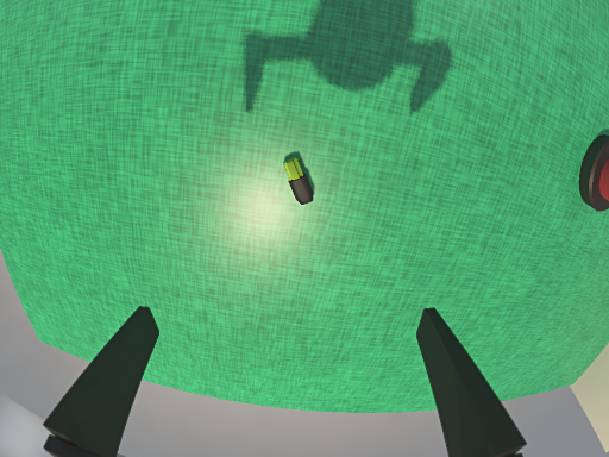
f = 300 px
Tell which is farther away: pixel 358,337 or the plug at pixel 299,181. pixel 358,337
I need to know: is pixel 460,179 over 10 cm from the camera? True or false? True.
Quick check: how far is pixel 171,395 from the plug at pixel 299,181? Measure in cm. Leave out the unit. 225.2
Tell me the distance from the viewpoint to pixel 581,377. Measure in cm. Leave out the unit. 44.0
Is pixel 484,262 nearer than 10 cm to the camera or not? True or false? False.
Report the depth value at pixel 171,395. Measure in cm. Leave out the unit. 181.8
Work out how far pixel 218,80 is from the camera's viewpoint. Measure in cm. Leave out the unit. 20.4
Does pixel 274,340 fall at a range of less than 70 cm from the camera? True or false? True.
